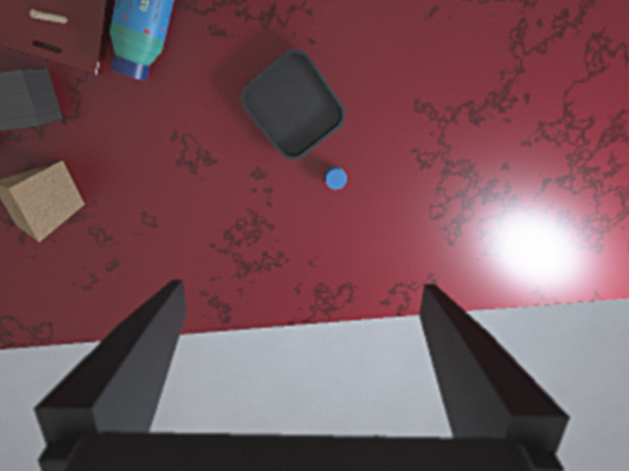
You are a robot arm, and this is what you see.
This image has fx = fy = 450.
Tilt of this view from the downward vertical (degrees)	22°
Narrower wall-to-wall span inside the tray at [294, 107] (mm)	71 millimetres
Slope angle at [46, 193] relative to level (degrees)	90°
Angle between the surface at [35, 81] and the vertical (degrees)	1°
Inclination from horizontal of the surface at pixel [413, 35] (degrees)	0°
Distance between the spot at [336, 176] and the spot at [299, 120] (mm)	68 millimetres
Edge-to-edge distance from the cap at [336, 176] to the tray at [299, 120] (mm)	29 millimetres
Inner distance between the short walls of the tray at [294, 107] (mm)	81 millimetres
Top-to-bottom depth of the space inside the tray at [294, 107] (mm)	11 millimetres
